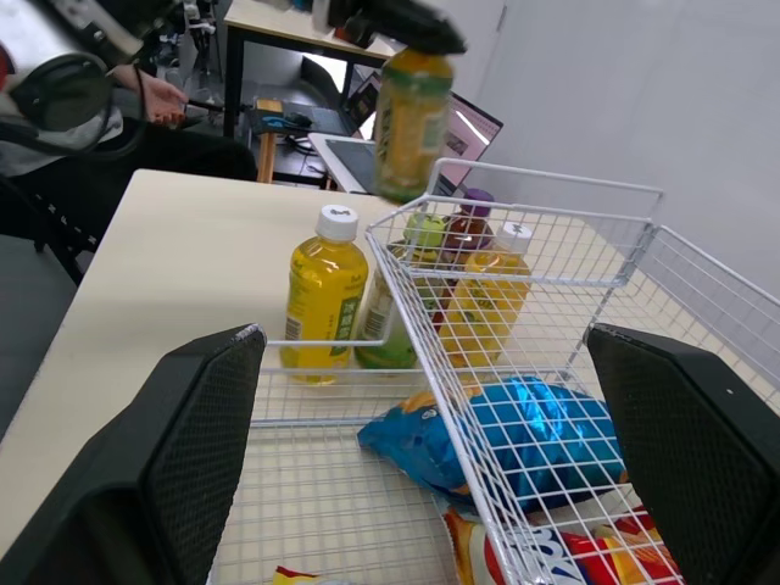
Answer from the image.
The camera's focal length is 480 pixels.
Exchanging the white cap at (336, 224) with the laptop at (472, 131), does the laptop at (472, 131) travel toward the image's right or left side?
left

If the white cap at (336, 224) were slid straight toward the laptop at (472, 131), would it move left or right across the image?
right

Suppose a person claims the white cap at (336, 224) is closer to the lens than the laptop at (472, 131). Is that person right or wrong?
right

